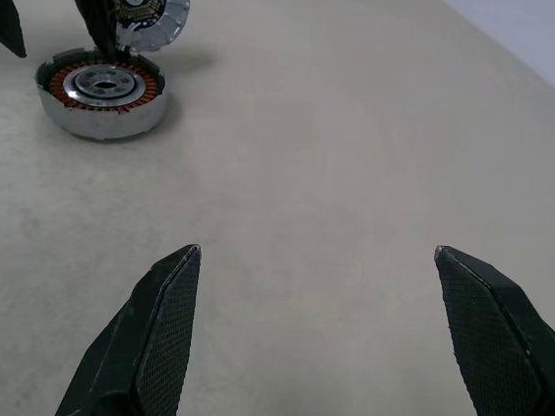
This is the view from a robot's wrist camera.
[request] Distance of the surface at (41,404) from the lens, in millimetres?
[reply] 156
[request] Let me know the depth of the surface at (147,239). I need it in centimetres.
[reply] 22.0
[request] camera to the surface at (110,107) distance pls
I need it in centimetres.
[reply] 25.4
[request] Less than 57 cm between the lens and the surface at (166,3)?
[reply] yes
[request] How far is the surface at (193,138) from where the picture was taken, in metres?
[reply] 0.289
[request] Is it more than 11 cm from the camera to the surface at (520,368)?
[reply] no
